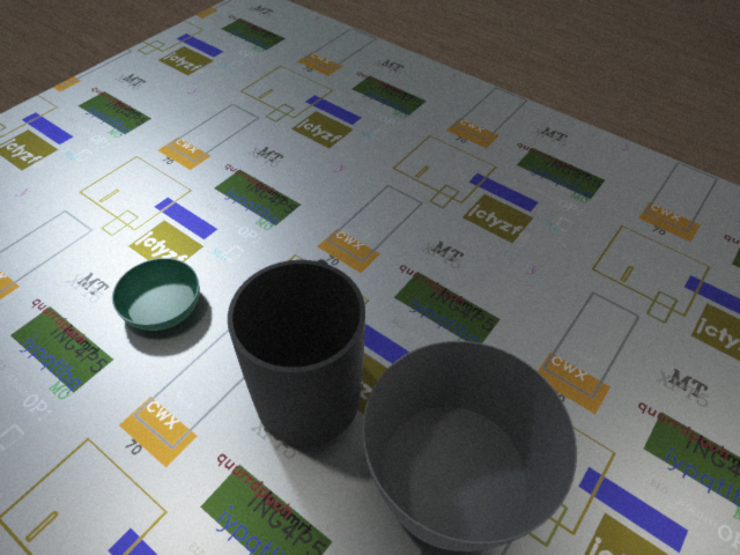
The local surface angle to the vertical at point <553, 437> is 10°.
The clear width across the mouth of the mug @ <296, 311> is 3.5 in.
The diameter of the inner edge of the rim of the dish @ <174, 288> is 3.0 in.
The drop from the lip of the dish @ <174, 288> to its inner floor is 0.8 in.
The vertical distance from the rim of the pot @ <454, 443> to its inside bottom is 3.1 in.
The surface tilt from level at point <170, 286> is 0°.
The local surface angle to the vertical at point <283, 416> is 2°.
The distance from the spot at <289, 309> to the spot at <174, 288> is 6.2 in.
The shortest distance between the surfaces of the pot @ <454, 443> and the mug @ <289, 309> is 0.7 in.
